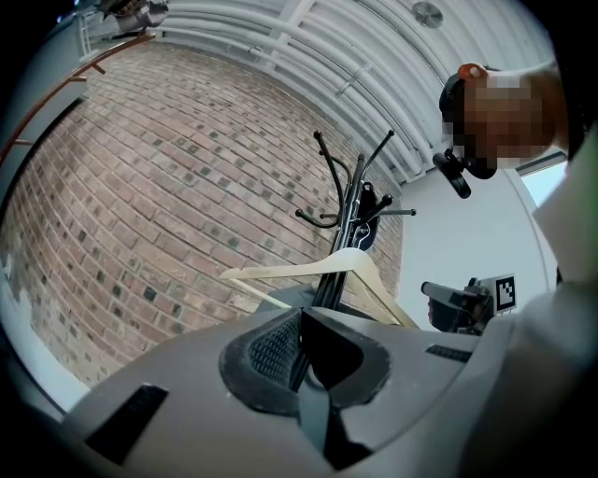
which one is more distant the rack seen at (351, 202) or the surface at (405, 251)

The surface at (405, 251), it's more distant.

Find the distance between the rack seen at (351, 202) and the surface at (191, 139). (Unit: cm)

roughly 69.0 cm

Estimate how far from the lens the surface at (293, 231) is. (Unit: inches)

The surface at (293, 231) sits about 23.5 in away.

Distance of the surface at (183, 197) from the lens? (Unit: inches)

The depth is 16.0 in.

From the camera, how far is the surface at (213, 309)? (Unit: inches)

15.6 in, roughly.

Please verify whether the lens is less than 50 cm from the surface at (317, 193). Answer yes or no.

No.

